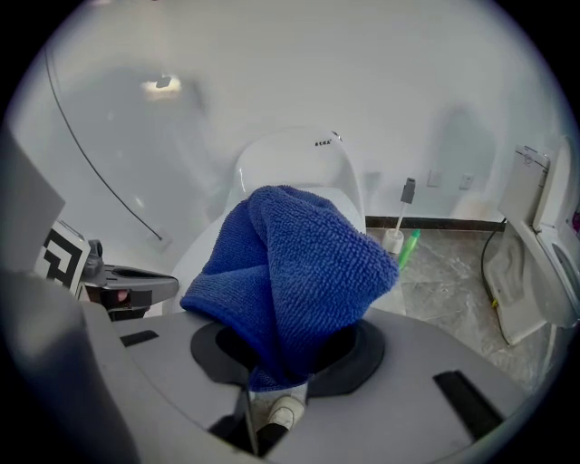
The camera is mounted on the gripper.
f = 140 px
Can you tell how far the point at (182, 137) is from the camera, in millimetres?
About 551 millimetres from the camera.
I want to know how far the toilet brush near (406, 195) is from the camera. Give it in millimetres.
Around 479 millimetres.
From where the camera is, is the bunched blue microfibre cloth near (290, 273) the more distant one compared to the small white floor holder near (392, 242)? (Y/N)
N.
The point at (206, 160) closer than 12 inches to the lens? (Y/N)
N.
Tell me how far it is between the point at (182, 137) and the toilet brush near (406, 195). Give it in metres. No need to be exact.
My estimate is 1.16 metres.
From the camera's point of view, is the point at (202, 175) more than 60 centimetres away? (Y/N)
Y.
